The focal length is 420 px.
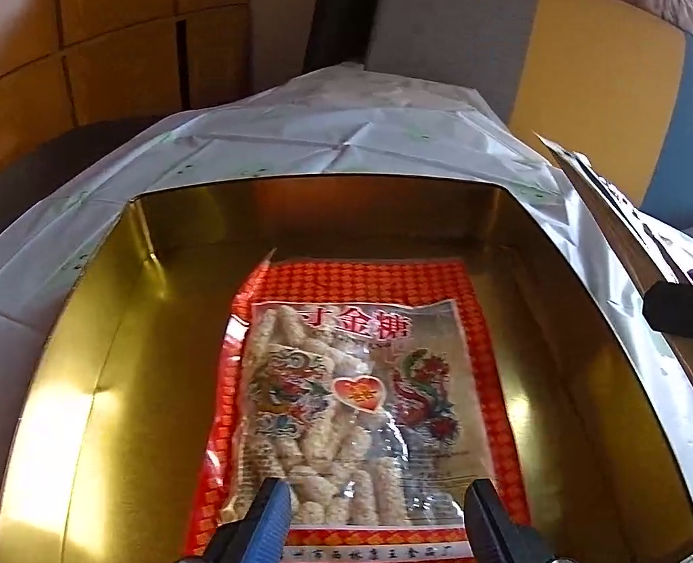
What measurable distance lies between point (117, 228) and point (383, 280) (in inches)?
7.09

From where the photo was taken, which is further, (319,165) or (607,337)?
(319,165)

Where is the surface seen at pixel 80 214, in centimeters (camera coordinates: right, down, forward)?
(-27.4, -8.5, 36.8)

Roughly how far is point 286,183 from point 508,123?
80.8 cm

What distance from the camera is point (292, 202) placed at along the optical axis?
0.972 ft

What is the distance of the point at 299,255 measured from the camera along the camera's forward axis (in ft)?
0.961

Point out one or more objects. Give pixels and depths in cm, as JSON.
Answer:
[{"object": "gold tin", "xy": [87, 419], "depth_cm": 18.8}, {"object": "packet", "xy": [636, 229], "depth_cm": 15.1}, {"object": "red snack bag", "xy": [358, 378], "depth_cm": 19.7}]

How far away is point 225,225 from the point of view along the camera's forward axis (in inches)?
11.80

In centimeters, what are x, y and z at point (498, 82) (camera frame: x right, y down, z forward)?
(34.0, -49.1, 86.8)

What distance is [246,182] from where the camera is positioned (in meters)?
0.284

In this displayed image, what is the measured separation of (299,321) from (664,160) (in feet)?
3.330

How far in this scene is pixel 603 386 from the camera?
176 millimetres

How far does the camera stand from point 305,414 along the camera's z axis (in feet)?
0.572

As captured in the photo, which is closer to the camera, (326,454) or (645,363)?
(326,454)

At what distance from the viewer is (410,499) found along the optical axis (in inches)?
5.94

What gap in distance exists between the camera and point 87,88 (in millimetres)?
732

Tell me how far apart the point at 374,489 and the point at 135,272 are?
0.733 ft

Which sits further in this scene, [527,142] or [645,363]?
[527,142]
